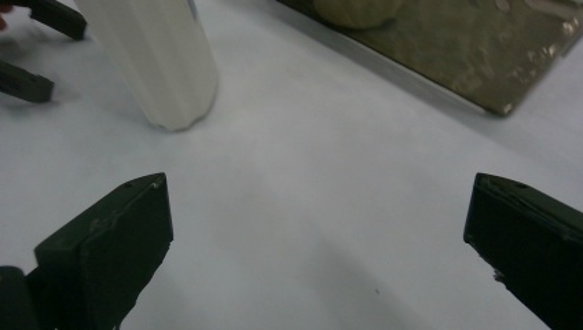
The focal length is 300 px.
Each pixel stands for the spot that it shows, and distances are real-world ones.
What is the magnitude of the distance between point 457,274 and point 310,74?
16.6 centimetres

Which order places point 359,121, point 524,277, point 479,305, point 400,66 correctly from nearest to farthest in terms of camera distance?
point 524,277
point 479,305
point 359,121
point 400,66

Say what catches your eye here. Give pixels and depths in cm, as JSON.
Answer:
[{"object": "bottle", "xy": [154, 62], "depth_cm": 16.7}]

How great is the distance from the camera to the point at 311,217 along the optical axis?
168mm

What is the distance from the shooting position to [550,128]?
192 mm

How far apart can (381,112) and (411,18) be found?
6.4cm

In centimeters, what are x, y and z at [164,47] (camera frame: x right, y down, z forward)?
(-7.0, -6.5, 16.6)

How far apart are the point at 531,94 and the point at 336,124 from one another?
0.141 metres

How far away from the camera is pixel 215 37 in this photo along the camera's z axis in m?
0.268

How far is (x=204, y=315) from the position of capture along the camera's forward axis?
0.470 ft

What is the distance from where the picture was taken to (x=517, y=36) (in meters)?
0.161

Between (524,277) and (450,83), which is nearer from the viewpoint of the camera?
(524,277)

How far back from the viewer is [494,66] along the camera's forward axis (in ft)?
0.590

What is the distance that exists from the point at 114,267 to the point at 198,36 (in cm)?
16.4

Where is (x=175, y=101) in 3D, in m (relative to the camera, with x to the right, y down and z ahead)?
(-0.074, -0.041, 0.191)

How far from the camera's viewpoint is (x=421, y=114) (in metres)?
0.205

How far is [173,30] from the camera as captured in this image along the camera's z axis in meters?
0.165

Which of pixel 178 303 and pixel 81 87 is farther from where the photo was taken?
pixel 81 87
